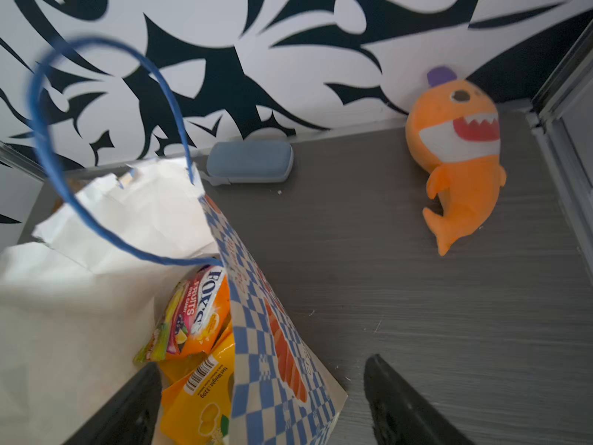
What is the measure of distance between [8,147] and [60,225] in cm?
71.9

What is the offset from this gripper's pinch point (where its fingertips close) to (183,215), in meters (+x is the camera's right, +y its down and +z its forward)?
(-0.106, -0.058, 0.149)

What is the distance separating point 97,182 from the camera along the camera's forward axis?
19.6 cm

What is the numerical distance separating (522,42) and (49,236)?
625 millimetres

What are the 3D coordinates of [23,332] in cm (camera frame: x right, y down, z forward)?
(-25.1, 9.4, 19.6)

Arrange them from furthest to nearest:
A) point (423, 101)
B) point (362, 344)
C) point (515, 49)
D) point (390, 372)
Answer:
point (515, 49) > point (423, 101) > point (362, 344) > point (390, 372)

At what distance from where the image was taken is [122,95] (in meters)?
0.466

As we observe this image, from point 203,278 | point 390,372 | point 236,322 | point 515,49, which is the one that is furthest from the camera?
point 515,49

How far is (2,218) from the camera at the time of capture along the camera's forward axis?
1.888 ft

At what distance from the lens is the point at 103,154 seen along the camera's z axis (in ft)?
2.035

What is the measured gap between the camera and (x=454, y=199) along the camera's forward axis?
361 millimetres

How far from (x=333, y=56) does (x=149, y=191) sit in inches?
13.77

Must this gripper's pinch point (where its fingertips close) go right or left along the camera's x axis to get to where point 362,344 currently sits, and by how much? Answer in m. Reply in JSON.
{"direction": "right", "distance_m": 0.099}

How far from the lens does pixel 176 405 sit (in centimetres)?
25.7

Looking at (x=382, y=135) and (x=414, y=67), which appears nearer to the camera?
(x=414, y=67)

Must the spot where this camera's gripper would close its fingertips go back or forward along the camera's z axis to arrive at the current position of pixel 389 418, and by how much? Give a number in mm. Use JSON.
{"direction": "back", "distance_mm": 27}

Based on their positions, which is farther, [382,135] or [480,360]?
[382,135]

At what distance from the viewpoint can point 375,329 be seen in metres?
0.358

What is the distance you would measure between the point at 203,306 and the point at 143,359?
0.378 ft

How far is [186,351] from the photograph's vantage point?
28.6cm

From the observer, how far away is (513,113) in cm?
45.6

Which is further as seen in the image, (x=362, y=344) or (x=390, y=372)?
(x=362, y=344)

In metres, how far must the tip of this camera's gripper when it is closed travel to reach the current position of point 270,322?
0.065

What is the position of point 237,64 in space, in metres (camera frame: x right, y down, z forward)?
(-0.103, -0.251, 0.416)

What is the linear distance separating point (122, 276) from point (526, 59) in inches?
24.94

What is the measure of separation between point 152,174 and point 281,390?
186 mm

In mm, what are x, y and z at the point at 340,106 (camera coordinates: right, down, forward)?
(79, -204, 489)
